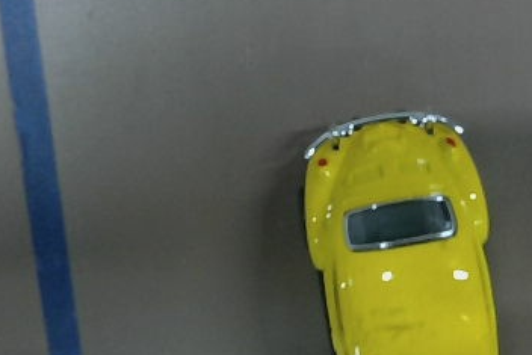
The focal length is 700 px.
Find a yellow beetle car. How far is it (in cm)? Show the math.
Pixel: (395, 212)
Edge pixels: (328, 319), (491, 297)
Size in pixels = sqrt((491 - 328)^2 + (319 - 297)^2) = 164 px
True size: about 4.1 cm
Depth = focal length * true size / size in pixels = 700 * 4.1 / 164 = 17.5 cm
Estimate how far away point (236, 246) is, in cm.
20.3
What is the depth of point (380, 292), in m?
0.167
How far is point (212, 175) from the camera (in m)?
0.199
